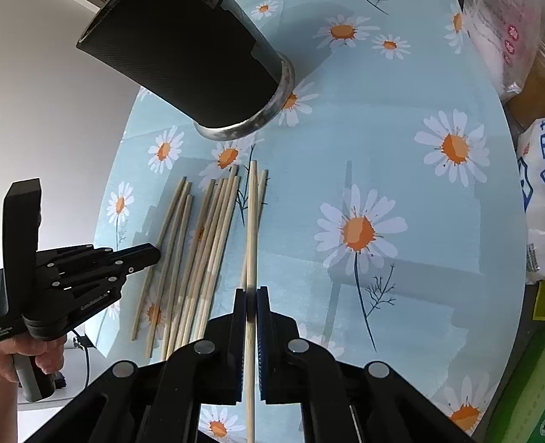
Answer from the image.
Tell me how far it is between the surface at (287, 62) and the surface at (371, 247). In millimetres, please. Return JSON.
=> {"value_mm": 188}
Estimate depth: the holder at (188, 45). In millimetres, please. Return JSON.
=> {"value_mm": 135}
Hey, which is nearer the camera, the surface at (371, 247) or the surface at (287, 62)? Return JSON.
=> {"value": "surface at (371, 247)"}
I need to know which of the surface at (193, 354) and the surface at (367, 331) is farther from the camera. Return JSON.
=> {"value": "surface at (367, 331)"}
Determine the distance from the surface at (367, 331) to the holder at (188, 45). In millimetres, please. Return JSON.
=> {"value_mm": 221}
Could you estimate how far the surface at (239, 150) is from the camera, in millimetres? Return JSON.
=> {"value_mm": 228}
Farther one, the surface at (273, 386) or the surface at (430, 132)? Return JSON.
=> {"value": "surface at (430, 132)"}
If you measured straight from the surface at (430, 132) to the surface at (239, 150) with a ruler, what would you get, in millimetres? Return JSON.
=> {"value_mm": 162}
